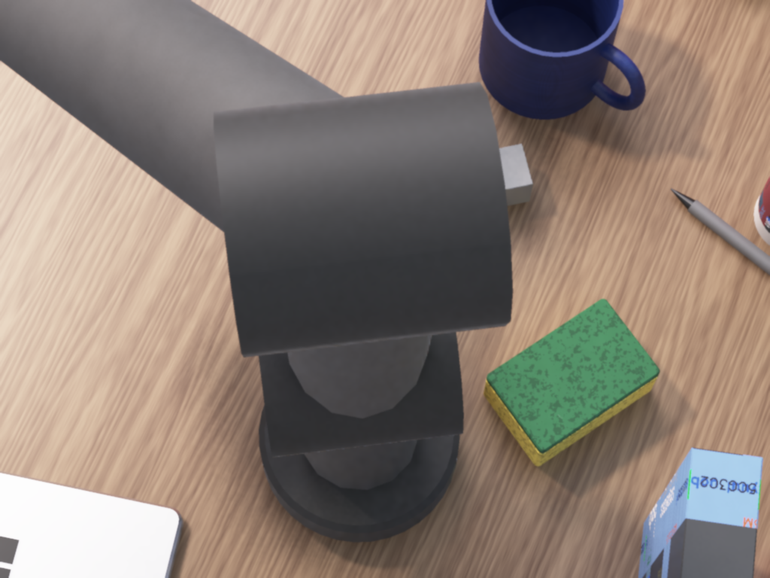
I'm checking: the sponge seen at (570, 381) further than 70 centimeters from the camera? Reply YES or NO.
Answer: YES
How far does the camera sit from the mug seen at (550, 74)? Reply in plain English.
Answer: The mug seen at (550, 74) is at a depth of 119.1 centimeters.
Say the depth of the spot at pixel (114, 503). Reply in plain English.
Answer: Looking through the camera, the spot at pixel (114, 503) is about 115.1 centimeters away.
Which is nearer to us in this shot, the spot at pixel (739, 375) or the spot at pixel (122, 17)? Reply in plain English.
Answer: From the camera's viewpoint, the closer of the spot at pixel (739, 375) and the spot at pixel (122, 17) is the spot at pixel (122, 17).
